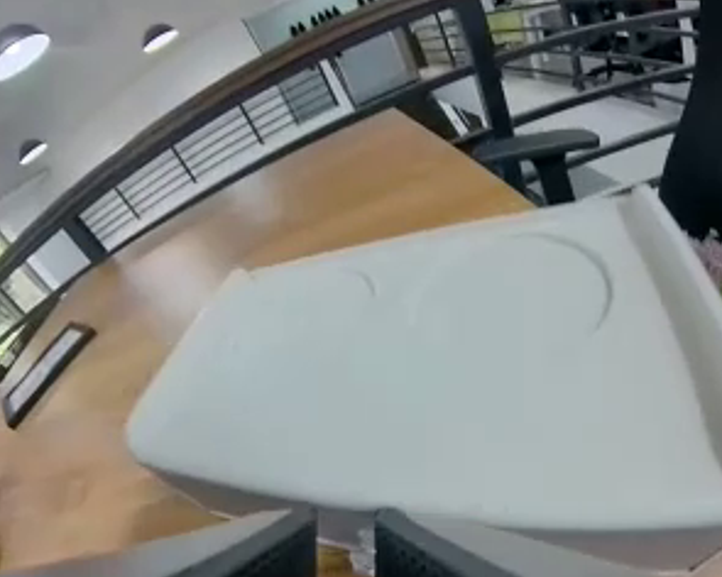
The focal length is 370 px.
Input: Can you tell how far the box at column 471, row 365 is from the camera? Use m. Format: JSON
Output: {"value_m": 0.13}
Input: Give me the depth of the surface at column 174, row 443. Use m. Format: JSON
Output: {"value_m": 0.15}
Input: Compared with the surface at column 304, row 275, is the surface at column 248, row 108 closer to the camera? Format: JSON
Output: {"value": false}
Input: Let me know the depth of the surface at column 223, row 23. Use m. Format: JSON
Output: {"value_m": 5.16}
Input: the surface at column 74, row 125 vs the surface at column 617, row 64, which is further away
Format: JSON
Output: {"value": "surface at column 74, row 125"}
